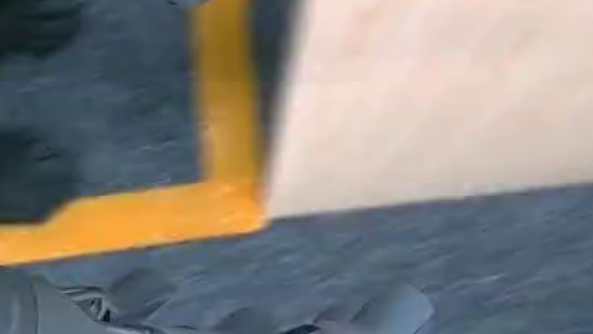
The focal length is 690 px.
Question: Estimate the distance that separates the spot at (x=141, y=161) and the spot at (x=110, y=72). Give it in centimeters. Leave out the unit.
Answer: 11.5

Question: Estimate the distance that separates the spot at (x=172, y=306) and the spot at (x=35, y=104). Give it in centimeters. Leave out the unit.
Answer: 28.0

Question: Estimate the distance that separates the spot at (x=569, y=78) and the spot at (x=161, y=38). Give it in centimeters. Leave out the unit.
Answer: 51.0

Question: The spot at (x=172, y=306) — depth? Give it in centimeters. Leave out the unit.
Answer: 73.3

